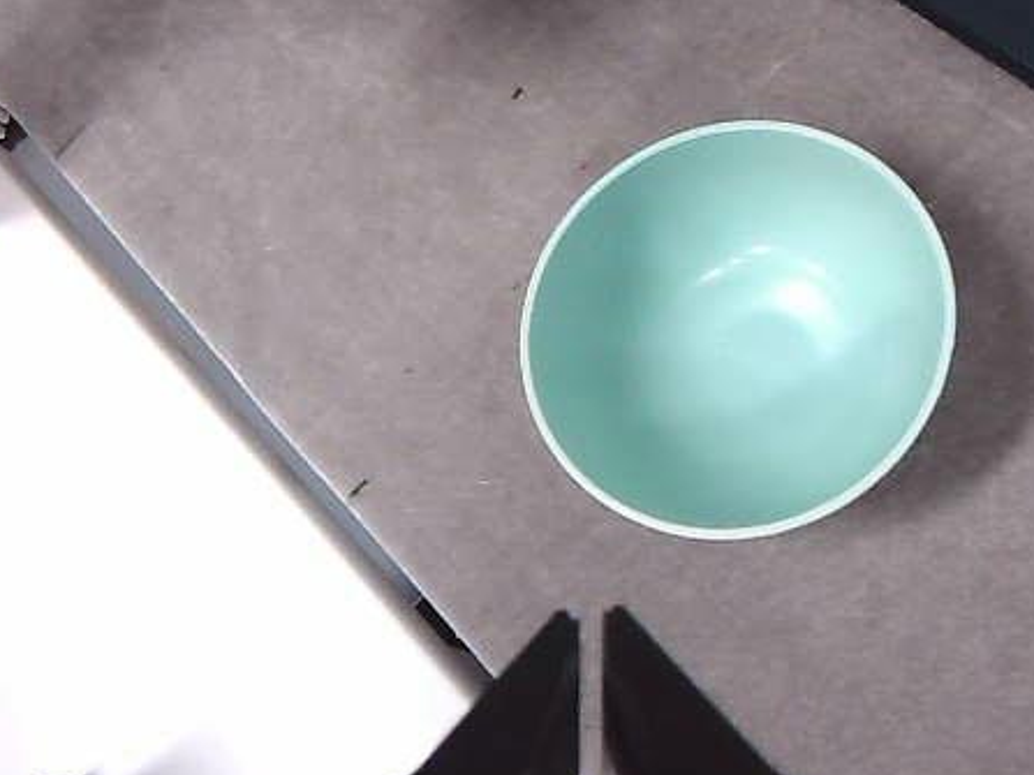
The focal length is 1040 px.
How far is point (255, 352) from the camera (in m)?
0.402
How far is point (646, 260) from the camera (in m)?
0.335
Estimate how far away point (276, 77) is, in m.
0.434
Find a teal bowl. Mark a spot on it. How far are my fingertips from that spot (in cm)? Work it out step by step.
Where the fingertips would meet: pixel (593, 645), depth ≈ 12.3 cm
Teal bowl: pixel (739, 327), depth ≈ 34.0 cm
Ahead = object depth − fingertip depth = 34.0 − 12.3 = 21.7 cm
Right of the fingertips ≈ 4.9 cm
Down from the fingertips ≈ -5.2 cm
Distance = √(ahead² + right² + down²) = √(21.7² + 4.9² + (-5.2)²) = 22.8 cm
